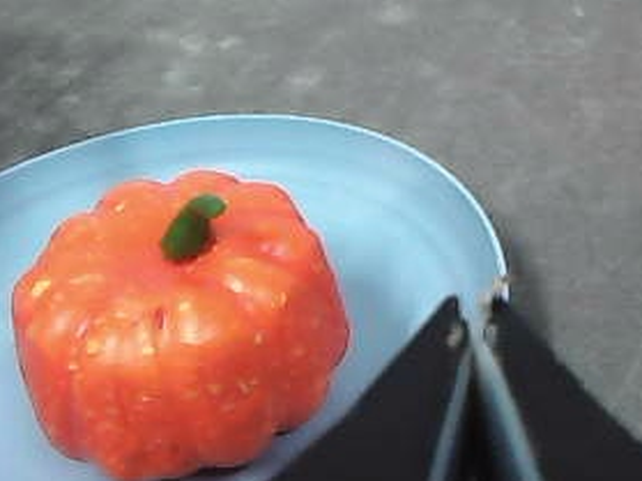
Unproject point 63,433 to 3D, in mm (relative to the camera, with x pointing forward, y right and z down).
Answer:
(264, -59, 45)

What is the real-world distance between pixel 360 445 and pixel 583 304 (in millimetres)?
222

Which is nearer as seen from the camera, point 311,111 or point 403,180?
point 403,180

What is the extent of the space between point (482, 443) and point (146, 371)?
5.67 inches

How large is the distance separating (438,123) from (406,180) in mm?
65

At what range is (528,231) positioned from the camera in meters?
0.333

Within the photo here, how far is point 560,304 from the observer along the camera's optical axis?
0.305 metres

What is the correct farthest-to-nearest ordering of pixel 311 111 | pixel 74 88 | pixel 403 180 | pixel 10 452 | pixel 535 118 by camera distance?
pixel 74 88 > pixel 311 111 > pixel 535 118 > pixel 403 180 > pixel 10 452

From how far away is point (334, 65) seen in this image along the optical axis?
0.439 metres

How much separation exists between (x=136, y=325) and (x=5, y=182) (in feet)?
0.451

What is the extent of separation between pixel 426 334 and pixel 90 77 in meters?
0.375

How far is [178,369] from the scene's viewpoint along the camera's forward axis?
0.244 meters

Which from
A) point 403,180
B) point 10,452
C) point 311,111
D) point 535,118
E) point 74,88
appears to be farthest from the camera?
point 74,88

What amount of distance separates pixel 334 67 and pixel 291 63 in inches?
0.83

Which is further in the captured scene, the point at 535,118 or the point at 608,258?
the point at 535,118

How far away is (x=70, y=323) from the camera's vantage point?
9.91 inches

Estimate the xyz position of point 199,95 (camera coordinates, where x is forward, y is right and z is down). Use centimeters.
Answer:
(43.8, -5.0, -6.0)

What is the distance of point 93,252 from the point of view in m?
0.266

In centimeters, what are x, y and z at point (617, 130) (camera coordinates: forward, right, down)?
(36.6, 10.8, -3.9)

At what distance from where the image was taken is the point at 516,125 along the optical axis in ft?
1.250

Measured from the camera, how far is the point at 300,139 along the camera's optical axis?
1.179ft

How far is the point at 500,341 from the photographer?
0.114 meters

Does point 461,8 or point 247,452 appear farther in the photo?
point 461,8
